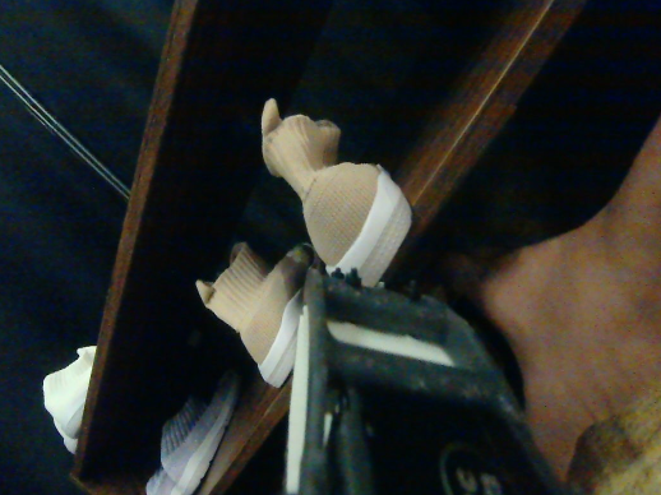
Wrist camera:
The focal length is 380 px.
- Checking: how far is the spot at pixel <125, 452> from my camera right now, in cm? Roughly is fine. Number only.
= 38
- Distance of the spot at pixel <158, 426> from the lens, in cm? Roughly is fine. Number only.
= 38
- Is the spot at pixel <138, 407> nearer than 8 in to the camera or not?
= No.
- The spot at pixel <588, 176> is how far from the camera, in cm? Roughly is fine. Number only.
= 25
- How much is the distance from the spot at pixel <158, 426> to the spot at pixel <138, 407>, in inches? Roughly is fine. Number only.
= 1
